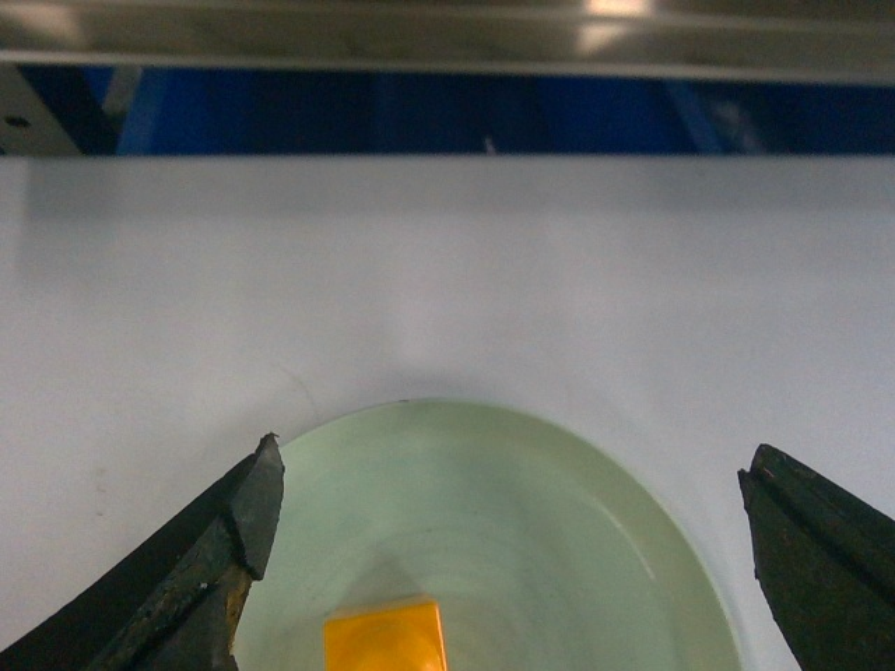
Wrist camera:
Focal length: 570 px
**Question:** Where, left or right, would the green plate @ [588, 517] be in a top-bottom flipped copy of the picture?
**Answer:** Right

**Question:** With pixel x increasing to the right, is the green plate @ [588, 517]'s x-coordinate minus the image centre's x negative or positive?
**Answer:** Positive

